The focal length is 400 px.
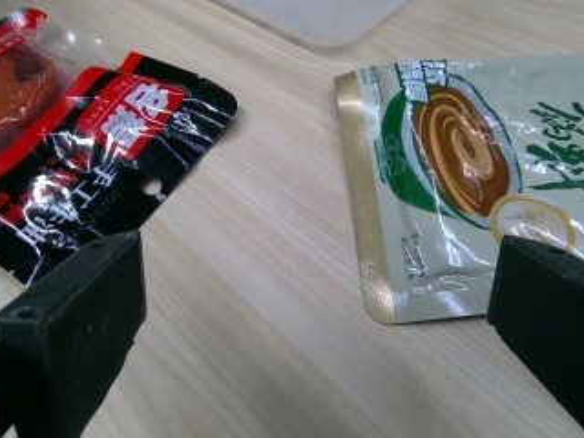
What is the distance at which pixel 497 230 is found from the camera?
14.7 cm

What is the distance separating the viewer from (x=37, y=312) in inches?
2.21

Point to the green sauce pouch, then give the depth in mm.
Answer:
[510,165], 158 mm

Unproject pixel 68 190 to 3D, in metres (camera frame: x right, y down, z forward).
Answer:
(-0.091, -0.011, 0.157)

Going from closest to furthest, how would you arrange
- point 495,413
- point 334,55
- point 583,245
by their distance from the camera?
point 495,413 < point 583,245 < point 334,55

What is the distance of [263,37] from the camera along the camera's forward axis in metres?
0.23

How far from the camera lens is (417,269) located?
5.56 inches

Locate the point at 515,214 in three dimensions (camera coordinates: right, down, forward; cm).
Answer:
(8.3, -0.2, 15.0)

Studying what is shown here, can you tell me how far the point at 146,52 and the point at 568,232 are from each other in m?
0.22

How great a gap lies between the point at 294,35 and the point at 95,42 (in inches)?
4.56

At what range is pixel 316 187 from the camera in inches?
6.55

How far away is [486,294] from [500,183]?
4.6 centimetres

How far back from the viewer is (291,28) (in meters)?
0.22

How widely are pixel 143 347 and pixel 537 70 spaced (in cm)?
20.0

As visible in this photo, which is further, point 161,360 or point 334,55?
point 334,55

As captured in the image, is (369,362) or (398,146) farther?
(398,146)

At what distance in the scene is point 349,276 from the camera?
0.14 meters

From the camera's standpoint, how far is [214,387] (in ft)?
0.41
